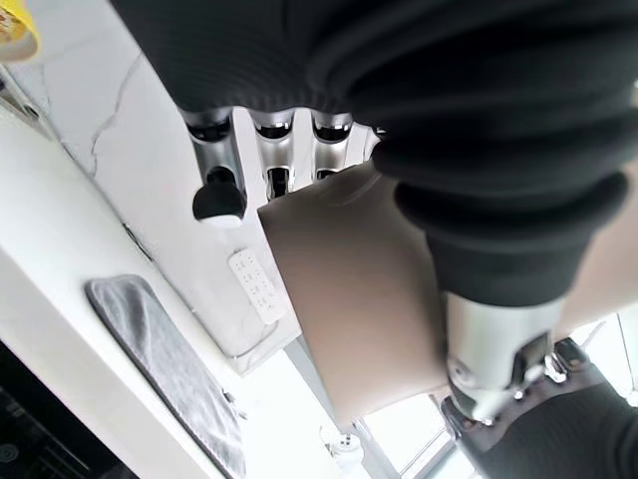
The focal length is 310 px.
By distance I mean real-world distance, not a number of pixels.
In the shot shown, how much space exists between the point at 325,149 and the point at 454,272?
0.292ft

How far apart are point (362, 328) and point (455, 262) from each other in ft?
0.12

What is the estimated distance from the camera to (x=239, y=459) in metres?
0.39

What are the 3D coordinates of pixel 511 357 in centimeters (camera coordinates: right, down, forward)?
(4.8, 2.5, 7.8)

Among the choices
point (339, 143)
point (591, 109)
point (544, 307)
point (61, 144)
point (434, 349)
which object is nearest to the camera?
point (591, 109)

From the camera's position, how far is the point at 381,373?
3.76 inches

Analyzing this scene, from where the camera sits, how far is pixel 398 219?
0.09 meters

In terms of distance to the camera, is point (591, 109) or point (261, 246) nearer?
point (591, 109)

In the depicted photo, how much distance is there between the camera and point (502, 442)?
0.491ft

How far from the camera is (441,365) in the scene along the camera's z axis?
3.74 inches

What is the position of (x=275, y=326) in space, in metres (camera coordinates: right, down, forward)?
(-0.137, 0.197, 0.881)

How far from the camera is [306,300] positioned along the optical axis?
0.304ft

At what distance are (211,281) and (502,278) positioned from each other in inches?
32.01

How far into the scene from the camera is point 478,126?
49mm

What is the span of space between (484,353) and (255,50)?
0.09 m

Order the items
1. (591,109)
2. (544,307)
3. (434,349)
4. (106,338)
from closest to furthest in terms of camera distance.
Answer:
(591,109) < (544,307) < (434,349) < (106,338)

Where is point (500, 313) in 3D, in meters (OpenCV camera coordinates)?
(0.040, 0.013, 0.070)

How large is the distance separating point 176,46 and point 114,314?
1.100ft

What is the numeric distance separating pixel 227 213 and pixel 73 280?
0.28 meters

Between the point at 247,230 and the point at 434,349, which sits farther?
the point at 247,230

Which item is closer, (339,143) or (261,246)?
(339,143)

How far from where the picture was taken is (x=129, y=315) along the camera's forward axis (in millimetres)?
360

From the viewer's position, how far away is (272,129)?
0.426 ft
